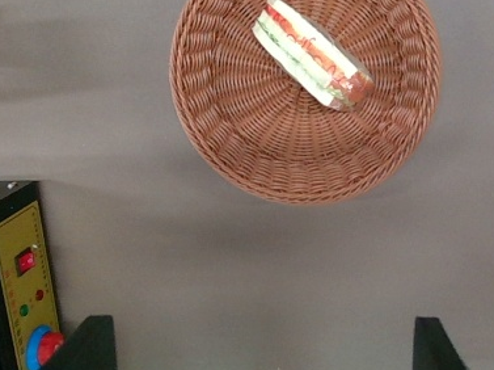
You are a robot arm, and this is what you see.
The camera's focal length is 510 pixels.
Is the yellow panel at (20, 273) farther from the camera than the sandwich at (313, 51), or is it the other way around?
The yellow panel
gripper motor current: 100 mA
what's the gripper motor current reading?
The gripper motor current is 100 mA.
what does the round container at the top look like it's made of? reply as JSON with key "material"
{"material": "wicker"}
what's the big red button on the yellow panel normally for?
emergency stop
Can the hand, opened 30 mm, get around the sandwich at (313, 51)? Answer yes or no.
No
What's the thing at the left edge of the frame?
It's a yellow and black control box with buttons on it.
